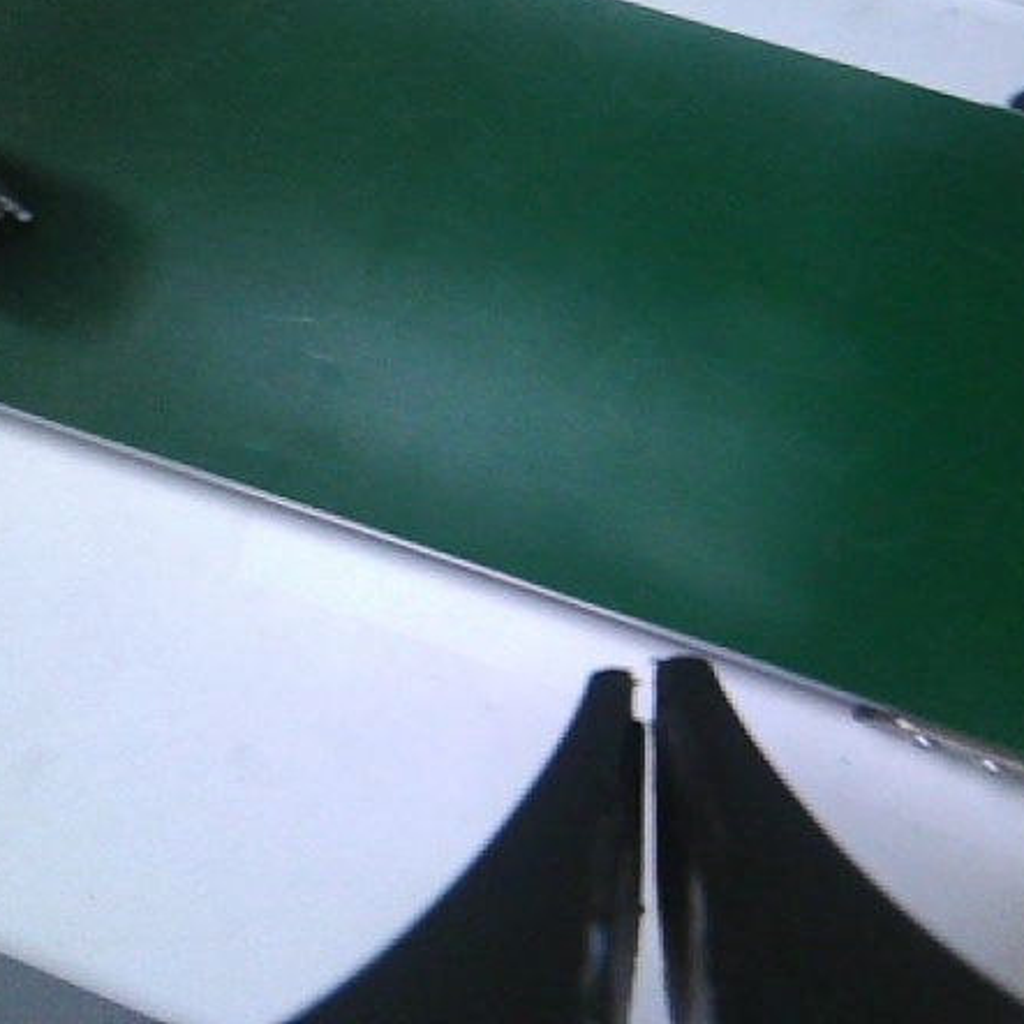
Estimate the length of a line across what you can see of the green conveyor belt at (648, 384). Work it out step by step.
True span ≈ 14.7 cm
Opposite edges: (581, 596), (757, 43)
Apparent span = √((757 - 581)² + (596 - 43)²) = 580 px
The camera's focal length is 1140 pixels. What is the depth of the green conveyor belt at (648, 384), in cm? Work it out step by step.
Depth = focal length · true span / apparent span = 1140 · 14.7 / 580 = 28.9 cm
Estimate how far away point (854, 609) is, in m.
0.264
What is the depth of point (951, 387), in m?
0.274
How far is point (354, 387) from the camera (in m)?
0.276
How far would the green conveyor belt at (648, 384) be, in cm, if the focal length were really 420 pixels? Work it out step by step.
Depth = focal length · true span / apparent span = 420 · 14.7 / 580 = 10.6 cm
